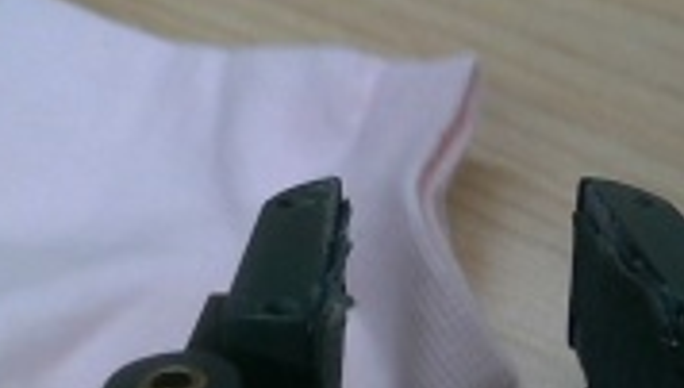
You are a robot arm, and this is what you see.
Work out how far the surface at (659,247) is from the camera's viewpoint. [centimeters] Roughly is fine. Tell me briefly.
Measured from the camera, the surface at (659,247) is 8 cm away.
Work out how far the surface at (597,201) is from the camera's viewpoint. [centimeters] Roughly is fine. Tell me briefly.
Measured from the camera, the surface at (597,201) is 9 cm away.
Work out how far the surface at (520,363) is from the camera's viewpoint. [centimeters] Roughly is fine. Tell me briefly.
Measured from the camera, the surface at (520,363) is 13 cm away.
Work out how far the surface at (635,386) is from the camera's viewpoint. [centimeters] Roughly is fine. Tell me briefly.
Measured from the camera, the surface at (635,386) is 8 cm away.
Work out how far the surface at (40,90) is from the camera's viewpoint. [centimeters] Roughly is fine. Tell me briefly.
Measured from the camera, the surface at (40,90) is 19 cm away.
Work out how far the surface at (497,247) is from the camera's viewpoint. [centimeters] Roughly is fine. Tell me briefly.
Measured from the camera, the surface at (497,247) is 14 cm away.
